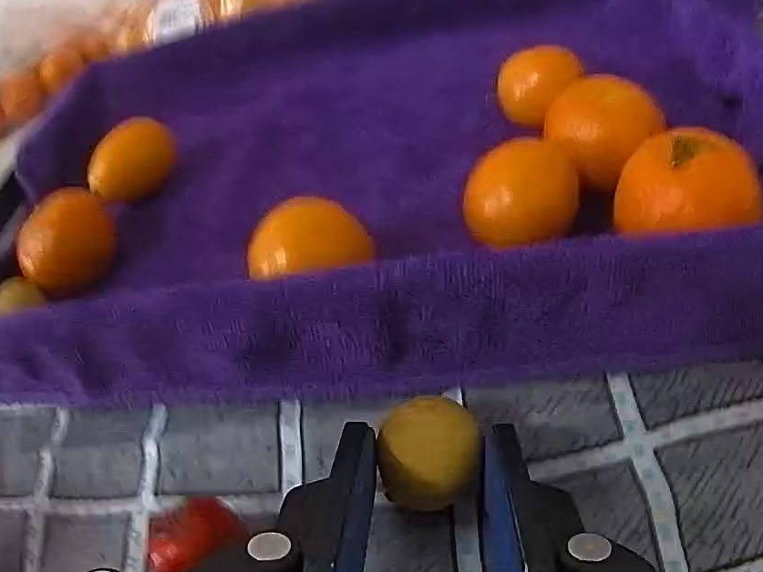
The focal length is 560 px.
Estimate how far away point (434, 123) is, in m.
0.21
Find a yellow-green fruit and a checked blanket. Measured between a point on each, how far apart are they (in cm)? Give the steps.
Yellow-green fruit: at (427, 452), depth ≈ 11.0 cm
Checked blanket: at (737, 472), depth ≈ 11.0 cm
Difference across the image ≈ 7.1 cm
Depth difference = 11.0 - 11.0 = 0.0 cm
Distance = √(difference across the image² + depth difference²) = √(7.1² + 0.0²) = 7.1 cm
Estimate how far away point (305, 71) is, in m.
0.26
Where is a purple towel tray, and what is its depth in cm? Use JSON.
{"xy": [419, 324], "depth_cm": 12.5}
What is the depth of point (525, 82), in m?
0.18
